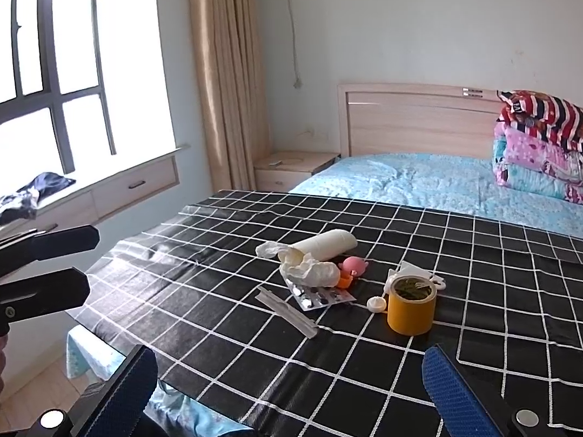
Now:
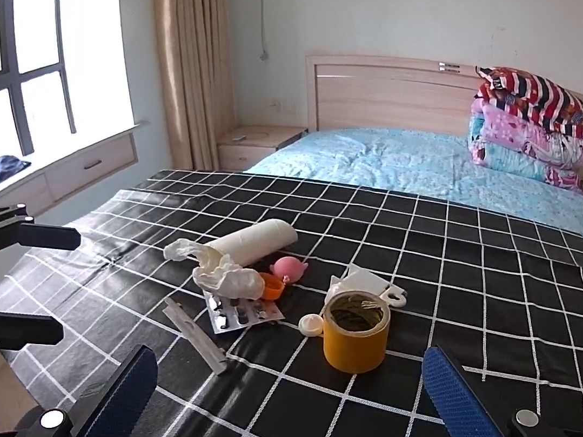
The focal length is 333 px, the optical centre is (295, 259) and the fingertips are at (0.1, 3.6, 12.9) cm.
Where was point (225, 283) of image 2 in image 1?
[310, 273]
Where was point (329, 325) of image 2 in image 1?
[394, 298]
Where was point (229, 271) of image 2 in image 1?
[314, 264]
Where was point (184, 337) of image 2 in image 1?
[278, 315]
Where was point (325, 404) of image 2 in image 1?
[393, 356]
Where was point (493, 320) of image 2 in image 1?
[511, 302]
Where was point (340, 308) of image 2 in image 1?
[399, 289]
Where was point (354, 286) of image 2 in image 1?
[408, 273]
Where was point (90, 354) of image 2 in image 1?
[193, 330]
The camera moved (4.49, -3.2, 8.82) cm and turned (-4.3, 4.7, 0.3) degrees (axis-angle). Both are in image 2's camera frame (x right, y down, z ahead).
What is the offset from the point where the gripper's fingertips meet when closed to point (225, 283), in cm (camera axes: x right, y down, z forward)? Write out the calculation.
Same point in image 1: (310, 273)
Lens distortion: small
With the camera's turn undone = (310, 273) rotated by (4.3, -4.7, -0.3) degrees = (283, 248)
Disparity in x = 283 - 225 = 58 px
Pixels from centre = 283 - 295 = -12 px
Depth = (focal length × move right - pixels from centre × move ahead) / disparity = (333 × 4.49 - (-12) × 8.82) / 58 = (1495.17 - (-105.84)) / 58 = 1601.01 / 58 = 27.6 cm
Right of the camera = (x - centre x) × depth / focal length = (225 - 295) × 27.6 / 333 = -5.8 cm
Down from the camera = (y - centre y) × depth / focal length = (283 - 259) × 27.6 / 333 = 2.0 cm
Offset = (right, down, depth) - fingertips = (-5.8, 2.0, 27.6) - (0.1, 3.6, 12.9) = (-5.9, -1.6, 14.7) cm
Between the fingers? no
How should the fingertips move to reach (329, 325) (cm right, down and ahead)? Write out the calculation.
Same point in image 1: (394, 298)
Lens distortion: small
With the camera's turn undone = (394, 298) rotated by (4.3, -4.7, -0.3) degrees = (365, 272)
Disparity in y = 272 - 325 = -53 px
Pixels from centre = 272 - 259 = 13 px
Depth = (focal length × move down - pixels from centre × move ahead) / disparity = (333 × (-3.2) - 13 × 8.82) / (-53) = (-1065.6 - 114.66) / (-53) = -1180.26 / (-53) = 22.3 cm
Right of the camera = (x - centre x) × depth / focal length = (329 - 295) × 22.3 / 333 = 2.3 cm
Down from the camera = (y - centre y) × depth / focal length = (325 - 259) × 22.3 / 333 = 4.4 cm
Offset = (right, down, depth) - fingertips = (2.3, 4.4, 22.3) - (0.1, 3.6, 12.9) = (2.2, 0.8, 9.4) cm
Between the fingers? no
